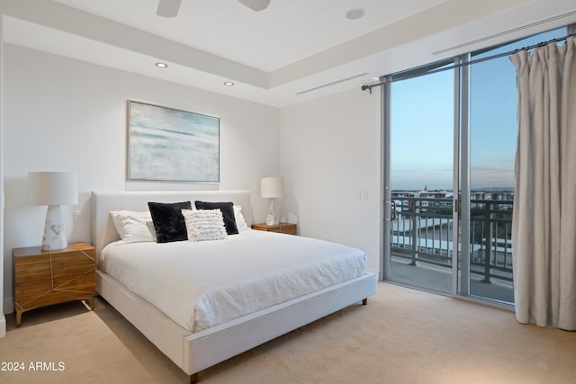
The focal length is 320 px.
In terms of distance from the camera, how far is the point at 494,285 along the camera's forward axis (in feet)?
10.8

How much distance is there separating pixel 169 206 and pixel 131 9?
1879mm

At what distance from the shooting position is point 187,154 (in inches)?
163

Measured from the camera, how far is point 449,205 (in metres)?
3.58

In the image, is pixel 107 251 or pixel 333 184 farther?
pixel 333 184

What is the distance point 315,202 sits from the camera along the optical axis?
190 inches

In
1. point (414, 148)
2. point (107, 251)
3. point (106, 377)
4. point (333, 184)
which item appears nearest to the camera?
point (106, 377)

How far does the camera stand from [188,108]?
417 cm

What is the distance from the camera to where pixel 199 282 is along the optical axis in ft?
6.72

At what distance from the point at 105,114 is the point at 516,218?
4199 mm

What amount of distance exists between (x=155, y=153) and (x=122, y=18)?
144 cm

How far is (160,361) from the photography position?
85.0 inches

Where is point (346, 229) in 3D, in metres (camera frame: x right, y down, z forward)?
(0.81, 0.52, 4.43)

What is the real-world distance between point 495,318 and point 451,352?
3.00 ft

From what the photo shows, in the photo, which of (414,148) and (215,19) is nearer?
(215,19)

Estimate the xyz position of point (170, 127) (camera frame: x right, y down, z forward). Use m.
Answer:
(-1.44, -0.79, 3.97)

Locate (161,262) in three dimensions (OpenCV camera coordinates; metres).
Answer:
(-0.98, 0.54, 2.50)

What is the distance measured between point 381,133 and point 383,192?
2.40 ft

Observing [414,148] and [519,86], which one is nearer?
[519,86]

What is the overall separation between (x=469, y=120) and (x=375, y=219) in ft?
5.02

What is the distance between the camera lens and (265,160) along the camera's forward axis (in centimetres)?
509

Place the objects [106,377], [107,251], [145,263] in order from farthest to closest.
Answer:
1. [107,251]
2. [145,263]
3. [106,377]

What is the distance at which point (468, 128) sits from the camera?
3359 mm
